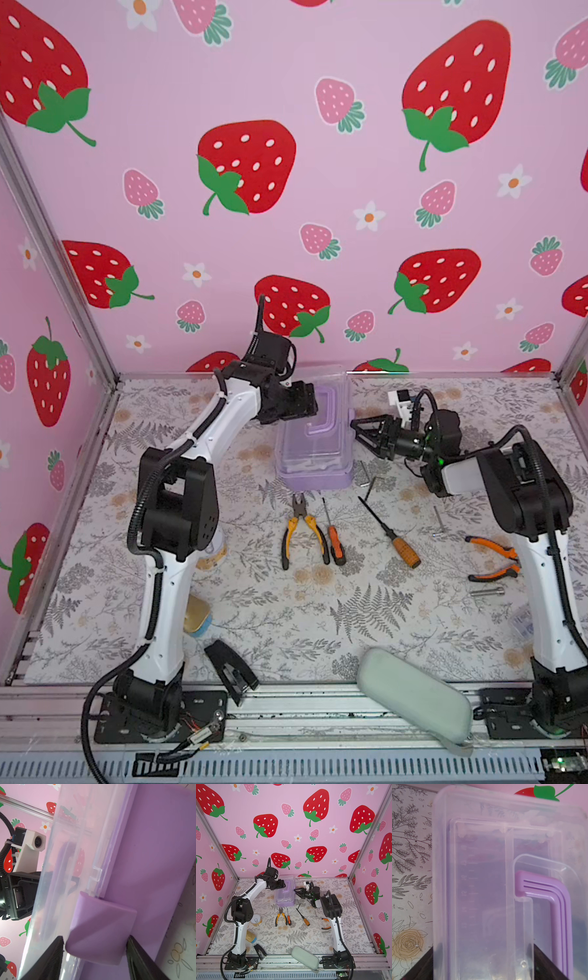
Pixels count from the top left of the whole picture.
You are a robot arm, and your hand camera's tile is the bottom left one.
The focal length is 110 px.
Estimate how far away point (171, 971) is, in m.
0.110
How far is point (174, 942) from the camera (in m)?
0.114
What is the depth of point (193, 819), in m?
0.083
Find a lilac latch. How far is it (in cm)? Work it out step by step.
Location: (101, 928)
Edges: (89, 961), (109, 901)
Size in pixels = √((109 − 89)² + (961 − 901)²) = 63 px
Actual size ≈ 4.7 cm
Distance from the camera = focal length × actual size ÷ size in pixels = 110 × 4.7 ÷ 63 = 8.2 cm
